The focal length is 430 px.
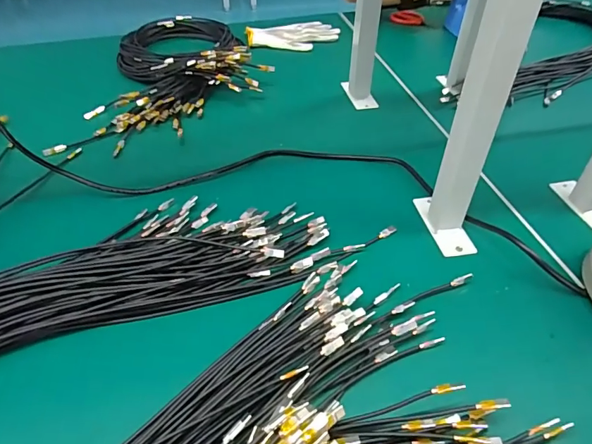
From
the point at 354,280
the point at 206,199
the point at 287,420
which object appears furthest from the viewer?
the point at 206,199

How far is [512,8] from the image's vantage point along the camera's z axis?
1.091 feet

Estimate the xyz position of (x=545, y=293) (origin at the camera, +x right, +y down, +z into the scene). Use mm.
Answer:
(251, 72, 431)

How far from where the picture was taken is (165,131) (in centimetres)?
67.8

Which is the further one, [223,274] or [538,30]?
[538,30]

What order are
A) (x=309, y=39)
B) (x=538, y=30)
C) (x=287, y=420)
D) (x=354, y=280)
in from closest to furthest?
(x=287, y=420)
(x=354, y=280)
(x=309, y=39)
(x=538, y=30)

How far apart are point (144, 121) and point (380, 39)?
0.667 m

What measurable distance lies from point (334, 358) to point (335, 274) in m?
0.100

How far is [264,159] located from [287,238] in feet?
0.521

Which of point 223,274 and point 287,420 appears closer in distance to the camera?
point 287,420

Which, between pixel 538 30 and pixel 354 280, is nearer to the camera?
pixel 354 280

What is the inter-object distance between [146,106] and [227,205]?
283 millimetres

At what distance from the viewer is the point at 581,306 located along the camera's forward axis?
0.419 meters

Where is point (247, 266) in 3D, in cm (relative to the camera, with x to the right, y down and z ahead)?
(-5.2, 4.7, 45.9)

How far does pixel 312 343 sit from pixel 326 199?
21.5cm

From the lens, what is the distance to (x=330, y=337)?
0.386m

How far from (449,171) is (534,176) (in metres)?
0.210

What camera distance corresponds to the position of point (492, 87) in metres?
0.374

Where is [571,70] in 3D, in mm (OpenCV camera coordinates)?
(536, -294, 835)

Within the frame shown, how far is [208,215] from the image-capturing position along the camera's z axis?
532 mm

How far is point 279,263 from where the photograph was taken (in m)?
0.460

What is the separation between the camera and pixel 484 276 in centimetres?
45.4

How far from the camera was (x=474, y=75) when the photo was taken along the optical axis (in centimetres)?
38.5
